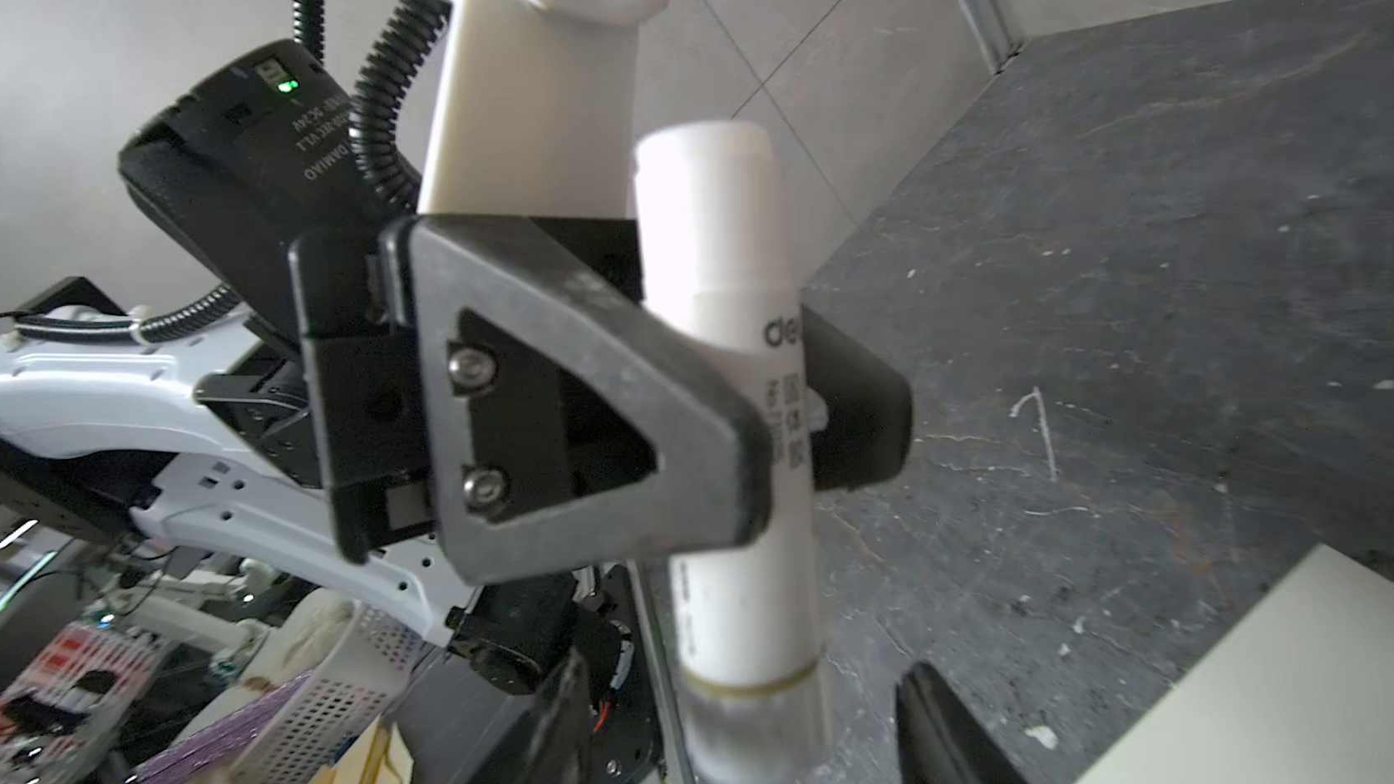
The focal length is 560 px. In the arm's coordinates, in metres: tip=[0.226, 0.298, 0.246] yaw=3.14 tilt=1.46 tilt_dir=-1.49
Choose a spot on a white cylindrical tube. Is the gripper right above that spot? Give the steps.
White cylindrical tube: at (733, 352)
Where the gripper would land: (738, 686)
Error right in the picture ≈ 0.031 m
Error up in the picture ≈ 0.017 m
Picture right, in the arm's axes = (cos(yaw), sin(yaw)) = (cos(3.14), sin(3.14)) = (-1.000, 0.002)
Picture up, in the arm's axes = (-sin(yaw), cos(yaw)) = (-0.002, -1.000)
Move = error right × picture right + error up × picture up = 0.031 × (-1.000, 0.002) + 0.017 × (-0.002, -1.000) = (-0.031, -0.017) m
Target = tip + move = (0.226, 0.298) + (-0.031, -0.017) = (0.195, 0.281) m
Distance to move = √((-0.031)² + (-0.017)²) = 0.035 m
Lined up (within 0.02 m)? 0.035 ≥ 0.02, so no
